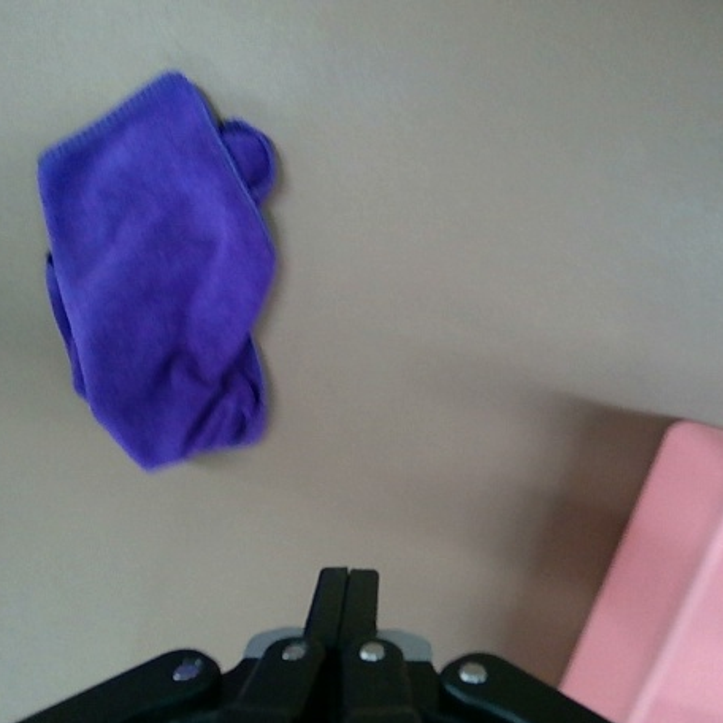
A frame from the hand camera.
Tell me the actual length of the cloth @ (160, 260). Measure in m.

0.206

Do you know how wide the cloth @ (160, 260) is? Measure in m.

0.136

